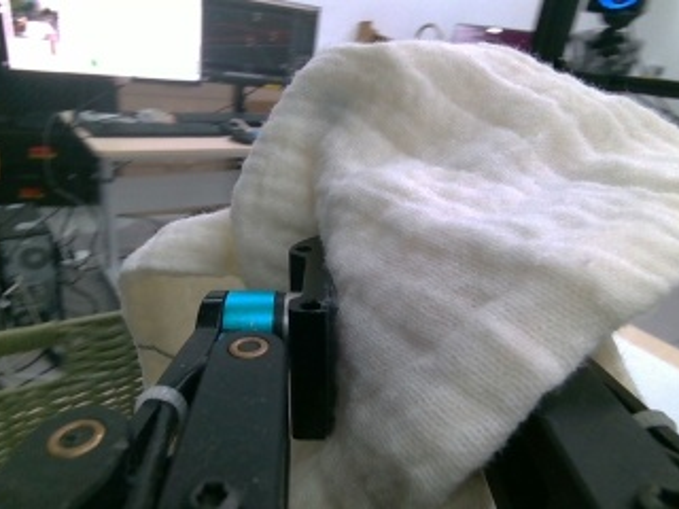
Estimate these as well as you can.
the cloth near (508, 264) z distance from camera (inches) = 2.9
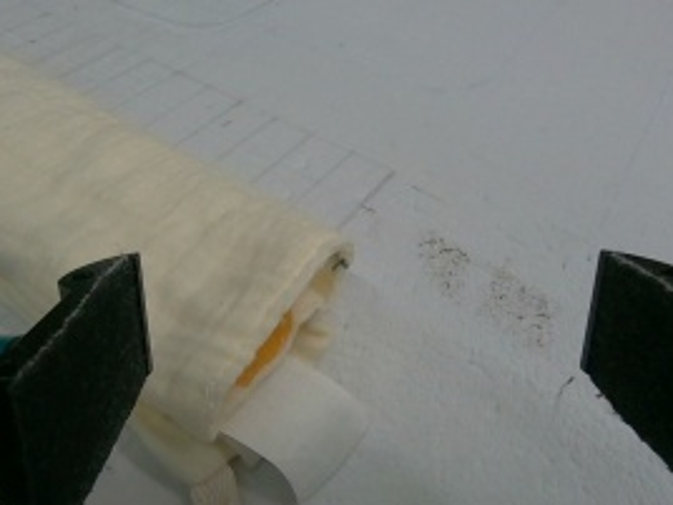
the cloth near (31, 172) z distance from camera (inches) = 6.2
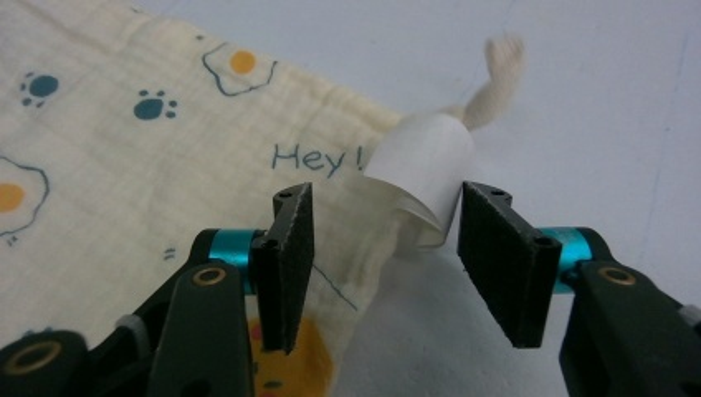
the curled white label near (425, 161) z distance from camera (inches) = 3.5
